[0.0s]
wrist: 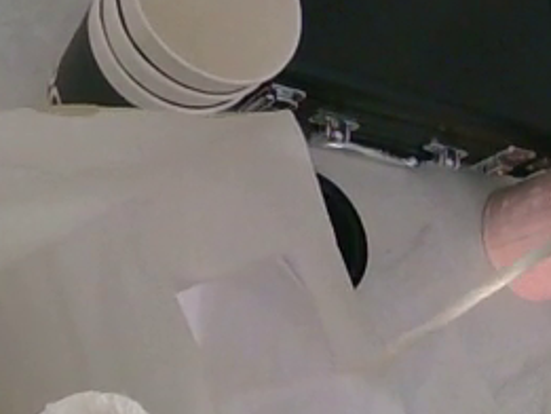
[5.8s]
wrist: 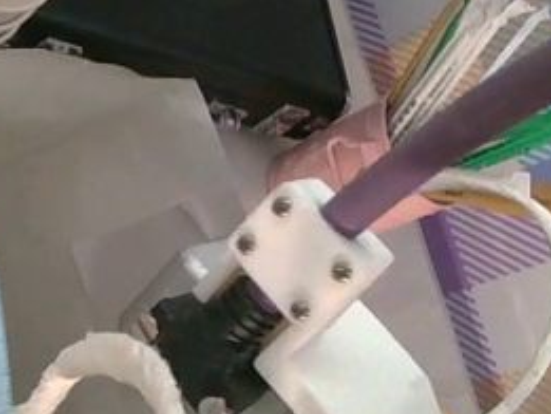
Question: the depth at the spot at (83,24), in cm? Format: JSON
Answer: {"value_cm": 47.9}

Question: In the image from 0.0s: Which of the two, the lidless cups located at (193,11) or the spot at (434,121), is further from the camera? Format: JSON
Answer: {"value": "spot at (434,121)"}

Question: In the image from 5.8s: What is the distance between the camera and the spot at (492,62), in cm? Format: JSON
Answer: {"value_cm": 60.7}

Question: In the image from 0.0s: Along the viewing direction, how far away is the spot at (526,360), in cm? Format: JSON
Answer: {"value_cm": 62.2}

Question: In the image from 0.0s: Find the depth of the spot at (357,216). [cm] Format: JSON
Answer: {"value_cm": 53.6}

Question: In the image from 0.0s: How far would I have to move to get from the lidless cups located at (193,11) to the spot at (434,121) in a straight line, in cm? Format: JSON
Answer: {"value_cm": 23.9}

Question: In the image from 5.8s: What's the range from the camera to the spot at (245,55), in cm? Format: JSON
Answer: {"value_cm": 57.4}

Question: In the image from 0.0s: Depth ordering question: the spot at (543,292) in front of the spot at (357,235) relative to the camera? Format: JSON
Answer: {"value": false}

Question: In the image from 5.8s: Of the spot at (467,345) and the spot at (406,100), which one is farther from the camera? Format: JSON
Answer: {"value": "spot at (467,345)"}

